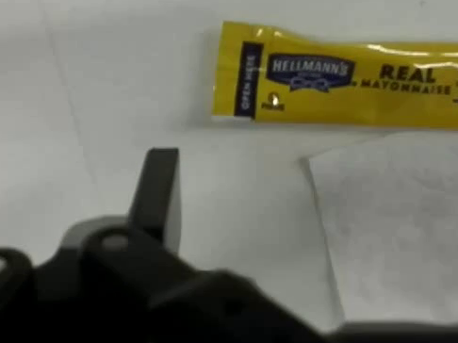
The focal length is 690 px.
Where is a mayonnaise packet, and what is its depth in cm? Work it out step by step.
Position in the image: (394, 84)
Edge pixels: (389, 127), (394, 43)
Apparent span = sqrt((394 - 389)^2 + (127 - 43)^2) = 84 px
Actual span ≈ 2.6 cm
Depth = focal length * actual span / apparent span = 690 * 2.6 / 84 = 21.4 cm
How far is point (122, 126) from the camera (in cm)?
21.0
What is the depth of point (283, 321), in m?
0.089
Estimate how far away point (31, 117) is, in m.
0.206
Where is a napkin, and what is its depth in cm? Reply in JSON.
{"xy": [422, 230], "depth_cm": 23.4}
